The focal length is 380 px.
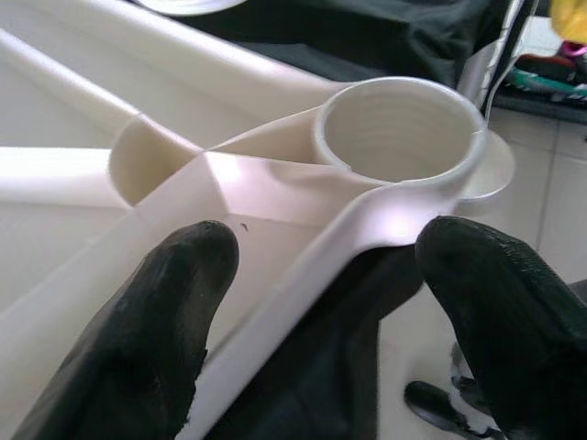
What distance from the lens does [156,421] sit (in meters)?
0.062

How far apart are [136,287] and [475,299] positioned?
66 mm

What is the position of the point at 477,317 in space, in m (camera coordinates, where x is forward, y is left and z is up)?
(0.076, -0.037, -0.020)

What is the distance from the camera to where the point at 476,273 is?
77mm

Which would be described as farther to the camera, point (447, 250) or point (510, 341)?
point (447, 250)

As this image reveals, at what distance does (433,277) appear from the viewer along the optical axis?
0.096 meters

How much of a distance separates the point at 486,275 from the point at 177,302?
0.195ft

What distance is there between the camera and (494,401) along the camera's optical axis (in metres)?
0.072

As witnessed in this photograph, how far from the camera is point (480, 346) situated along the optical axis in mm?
75

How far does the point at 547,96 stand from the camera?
939mm

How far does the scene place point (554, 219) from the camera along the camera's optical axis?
86.5cm

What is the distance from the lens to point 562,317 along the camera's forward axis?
58 millimetres

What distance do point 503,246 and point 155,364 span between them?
6.9 cm

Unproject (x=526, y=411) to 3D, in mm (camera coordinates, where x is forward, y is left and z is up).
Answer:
(64, -39, -33)

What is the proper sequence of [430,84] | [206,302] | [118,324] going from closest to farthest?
[118,324]
[206,302]
[430,84]

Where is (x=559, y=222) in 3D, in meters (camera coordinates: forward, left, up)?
(0.861, -0.611, -0.004)

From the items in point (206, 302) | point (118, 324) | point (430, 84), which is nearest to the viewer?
point (118, 324)

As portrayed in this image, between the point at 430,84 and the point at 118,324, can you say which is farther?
the point at 430,84

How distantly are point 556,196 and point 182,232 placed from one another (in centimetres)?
103.2

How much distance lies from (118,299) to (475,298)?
69 millimetres

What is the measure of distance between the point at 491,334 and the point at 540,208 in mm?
973

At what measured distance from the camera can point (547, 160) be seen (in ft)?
3.047

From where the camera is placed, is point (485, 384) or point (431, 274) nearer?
point (485, 384)
